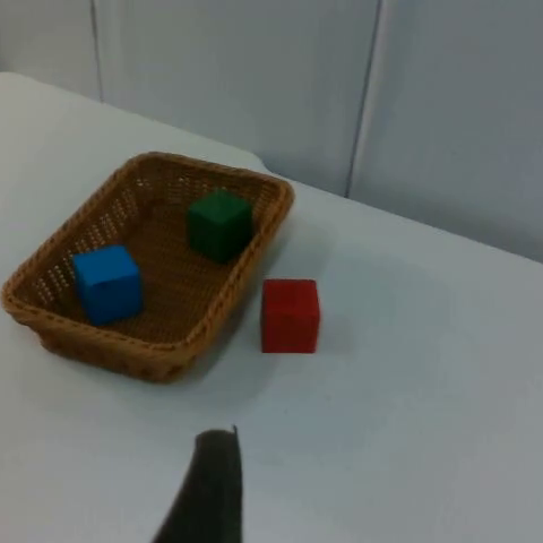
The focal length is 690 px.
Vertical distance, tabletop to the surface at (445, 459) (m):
0.000
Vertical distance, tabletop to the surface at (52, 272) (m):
0.042
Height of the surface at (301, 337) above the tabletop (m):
0.021
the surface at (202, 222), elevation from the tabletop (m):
0.055
